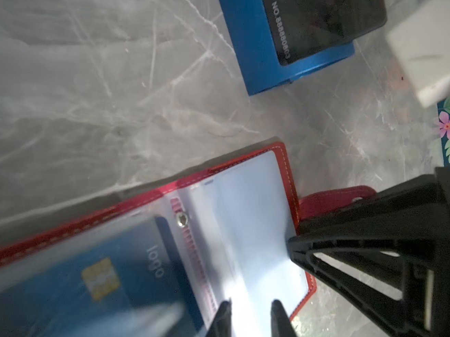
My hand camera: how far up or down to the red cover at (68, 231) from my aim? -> It's 0.038 meters up.
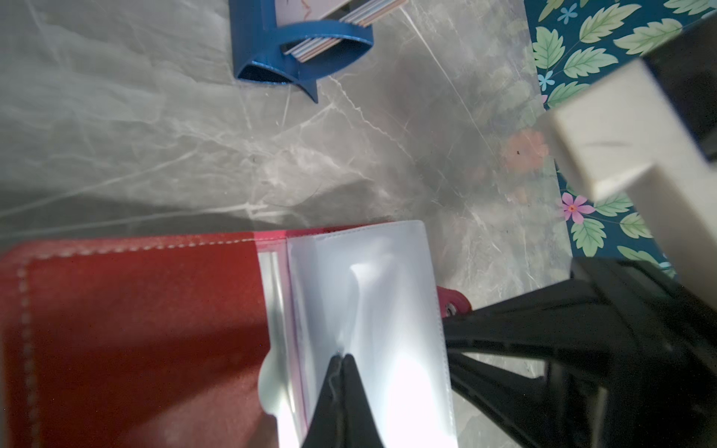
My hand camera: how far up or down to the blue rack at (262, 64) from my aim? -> It's 0.097 meters up.
